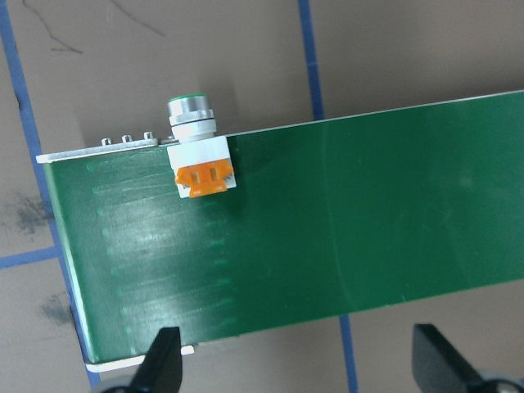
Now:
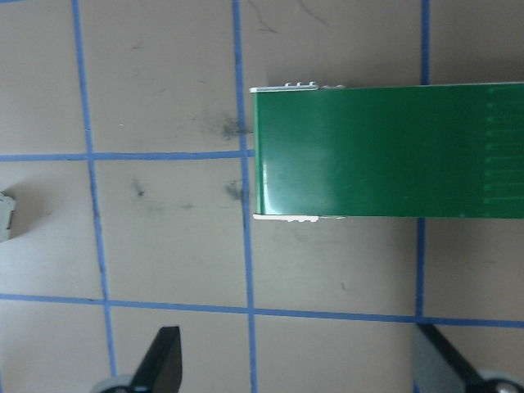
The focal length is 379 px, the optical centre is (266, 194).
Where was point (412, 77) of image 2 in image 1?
[300, 104]
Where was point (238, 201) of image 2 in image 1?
[68, 325]
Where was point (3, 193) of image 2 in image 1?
out of view
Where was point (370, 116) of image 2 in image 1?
[251, 179]
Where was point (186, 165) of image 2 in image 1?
out of view
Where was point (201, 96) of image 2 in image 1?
out of view
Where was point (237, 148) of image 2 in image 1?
[50, 243]
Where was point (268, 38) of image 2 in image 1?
[68, 63]
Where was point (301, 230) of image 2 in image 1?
hidden
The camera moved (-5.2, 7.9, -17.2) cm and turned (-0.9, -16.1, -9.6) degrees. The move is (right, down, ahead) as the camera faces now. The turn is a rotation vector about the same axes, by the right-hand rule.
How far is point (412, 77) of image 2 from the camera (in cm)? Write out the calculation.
Match in image 1: (300, 104)
Lens distortion: small
Corrected for the turn = (300, 104) rotated by (0.9, 16.1, 9.6) degrees = (430, 108)
Disparity in y = 108 − 77 = 31 px
Pixels from centre = 108 − 194 = -86 px
Depth = (focal length × move down − pixels from centre × move ahead) / disparity = (379 × 7.9 − (-86) × (-17.2)) / 31 = (2994.1 − 1479.2) / 31 = 1514.9 / 31 = 48.9 cm
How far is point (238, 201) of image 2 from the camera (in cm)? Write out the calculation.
Match in image 1: (68, 325)
Lens distortion: small
Corrected for the turn = (68, 325) rotated by (0.9, 16.1, 9.6) degrees = (173, 283)
Disparity in y = 283 − 201 = 82 px
Pixels from centre = 283 − 194 = 89 px
Depth = (focal length × move down − pixels from centre × move ahead) / disparity = (379 × 7.9 − 89 × (-17.2)) / 82 = (2994.1 − (-1530.8)) / 82 = 4524.9 / 82 = 55.2 cm
